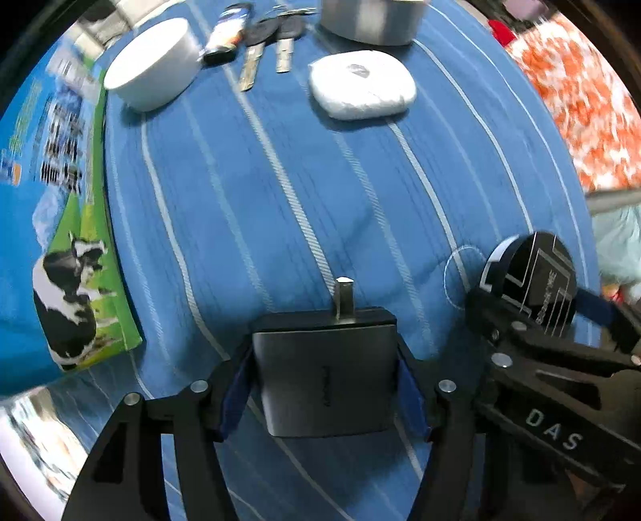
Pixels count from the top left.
Q1. What's the depth of the white oval case in this frame? Use a full sentence. It may not be in the frame, in which case answer "None".
A1. The white oval case appears at a camera distance of 9.6 cm.

Q2. camera to the blue striped tablecloth at (x=280, y=180) distance pls
Use a full sentence. It may not be in the frame, in which case answer "None".
A2. By my estimate, the blue striped tablecloth at (x=280, y=180) is 11.6 cm from the camera.

Q3. Point to a flat grey charger. It may not be in the frame, in which case answer "None".
A3. (x=320, y=341)

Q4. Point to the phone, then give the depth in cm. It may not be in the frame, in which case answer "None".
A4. None

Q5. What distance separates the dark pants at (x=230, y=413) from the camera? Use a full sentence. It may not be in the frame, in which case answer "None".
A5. None

